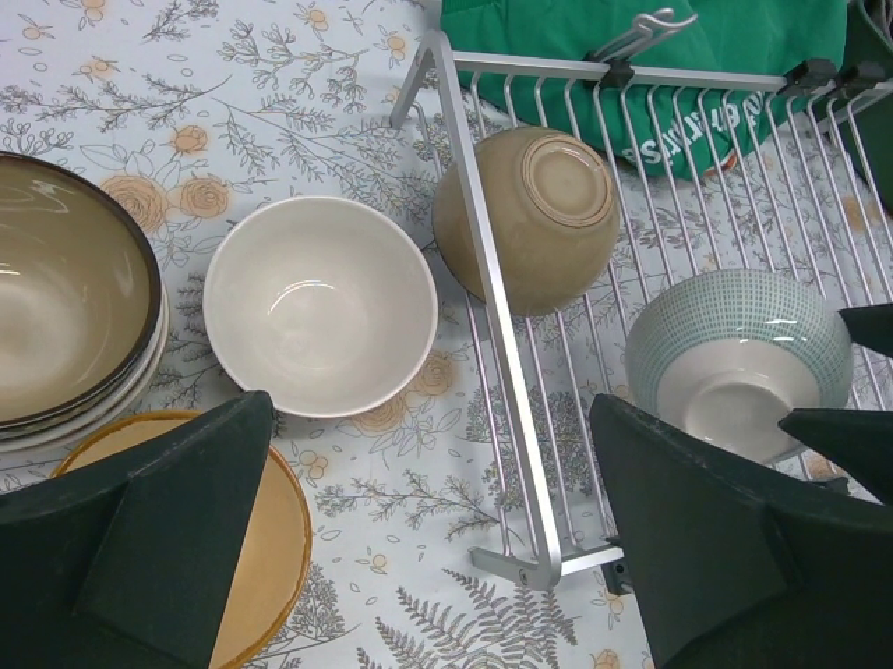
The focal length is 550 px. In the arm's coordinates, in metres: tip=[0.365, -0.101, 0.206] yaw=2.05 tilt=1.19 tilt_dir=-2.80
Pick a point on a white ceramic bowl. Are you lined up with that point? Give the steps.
White ceramic bowl: at (321, 298)
Spot straight below the gripper: (330, 457)
Error right in the image ≈ -0.012 m
Error up in the image ≈ 0.091 m
Image right, in the arm's axes = (cos(yaw), sin(yaw)) = (cos(2.05), sin(2.05)) = (-0.461, 0.887)
Image up, in the arm's axes = (-sin(yaw), cos(yaw)) = (-0.887, -0.461)
Move = error right * image right + error up * image up = -0.012 * (-0.461, 0.887) + 0.091 * (-0.887, -0.461) = (-0.075, -0.053) m
Target = tip + move = (0.365, -0.101) + (-0.075, -0.053) = (0.290, -0.154) m
Length of the move = sqrt((-0.075)^2 + (-0.053)^2) = 0.092 m
Lined up (within 0.02 m)? 0.092 >= 0.02, so no
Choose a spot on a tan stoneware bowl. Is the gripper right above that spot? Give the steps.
Tan stoneware bowl: at (78, 268)
Spot straight below the gripper: (330, 457)
Error right in the image ≈ -0.121 m
Error up in the image ≈ 0.070 m
Image right, in the arm's axes = (cos(yaw), sin(yaw)) = (cos(2.05), sin(2.05)) = (-0.461, 0.887)
Image up, in the arm's axes = (-sin(yaw), cos(yaw)) = (-0.887, -0.461)
Move = error right * image right + error up * image up = -0.121 * (-0.461, 0.887) + 0.070 * (-0.887, -0.461) = (-0.006, -0.140) m
Target = tip + move = (0.365, -0.101) + (-0.006, -0.140) = (0.359, -0.241) m
Length of the move = sqrt((-0.006)^2 + (-0.140)^2) = 0.140 m
Lined up (within 0.02 m)? 0.140 >= 0.02, so no
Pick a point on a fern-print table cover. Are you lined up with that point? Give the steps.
Fern-print table cover: at (205, 110)
Spot straight below the gripper: (330, 457)
Error right in the image ≈ -0.091 m
Error up in the image ≈ 0.211 m
Image right, in the arm's axes = (cos(yaw), sin(yaw)) = (cos(2.05), sin(2.05)) = (-0.461, 0.887)
Image up, in the arm's axes = (-sin(yaw), cos(yaw)) = (-0.887, -0.461)
Move = error right * image right + error up * image up = -0.091 * (-0.461, 0.887) + 0.211 * (-0.887, -0.461) = (-0.145, -0.178) m
Target = tip + move = (0.365, -0.101) + (-0.145, -0.178) = (0.220, -0.279) m
Length of the move = sqrt((-0.145)^2 + (-0.178)^2) = 0.230 m
Lined up (within 0.02 m)? 0.230 >= 0.02, so no
